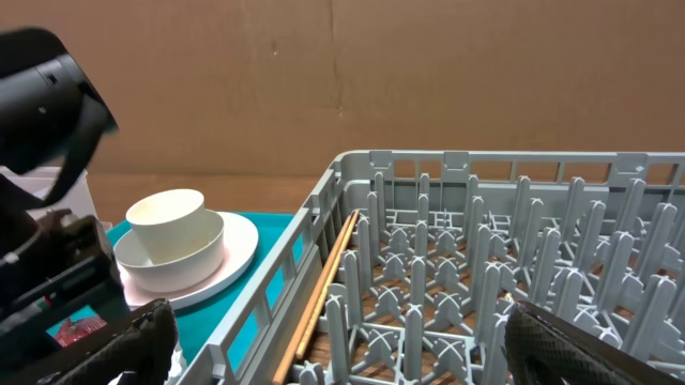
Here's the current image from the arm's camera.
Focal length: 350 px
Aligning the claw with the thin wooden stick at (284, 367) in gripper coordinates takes 4.2 centimeters left and 15.6 centimeters down.
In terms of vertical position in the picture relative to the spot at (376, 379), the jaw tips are further up.
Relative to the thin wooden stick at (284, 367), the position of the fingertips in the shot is higher.
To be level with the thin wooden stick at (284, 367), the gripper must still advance 10.8 centimeters.
